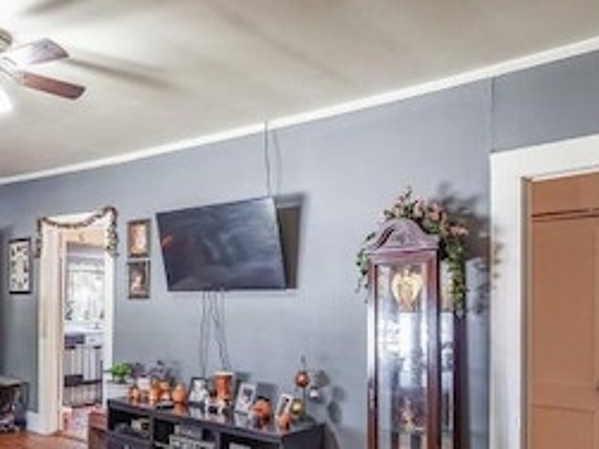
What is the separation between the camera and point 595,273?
4.45 meters

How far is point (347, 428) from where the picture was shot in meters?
4.05

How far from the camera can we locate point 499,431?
3475 mm

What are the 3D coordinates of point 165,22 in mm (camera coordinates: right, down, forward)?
(-624, -886, 2973)

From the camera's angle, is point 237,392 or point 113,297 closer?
point 237,392

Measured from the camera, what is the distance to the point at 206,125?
15.4ft

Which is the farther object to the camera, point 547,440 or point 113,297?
point 113,297

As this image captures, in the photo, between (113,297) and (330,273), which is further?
(113,297)

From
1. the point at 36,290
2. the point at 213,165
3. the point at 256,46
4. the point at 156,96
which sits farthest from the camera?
the point at 36,290

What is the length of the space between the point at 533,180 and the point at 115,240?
10.9 feet

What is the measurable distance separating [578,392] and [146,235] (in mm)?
3285

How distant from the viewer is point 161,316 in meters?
5.11

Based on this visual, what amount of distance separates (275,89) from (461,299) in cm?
159

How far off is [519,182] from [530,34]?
2.31 feet

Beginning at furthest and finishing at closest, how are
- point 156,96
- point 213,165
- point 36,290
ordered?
point 36,290
point 213,165
point 156,96

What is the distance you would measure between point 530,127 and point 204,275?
2.28 m

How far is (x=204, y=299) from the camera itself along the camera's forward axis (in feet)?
15.9

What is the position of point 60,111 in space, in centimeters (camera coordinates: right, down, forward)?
(-161, -75, 421)

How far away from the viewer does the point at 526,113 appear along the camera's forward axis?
12.1 feet

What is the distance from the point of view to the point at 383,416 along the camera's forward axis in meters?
3.67

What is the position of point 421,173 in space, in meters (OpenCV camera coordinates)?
(0.64, -0.26, 3.98)

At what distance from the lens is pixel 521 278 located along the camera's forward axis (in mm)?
3565

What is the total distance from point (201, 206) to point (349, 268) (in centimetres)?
128
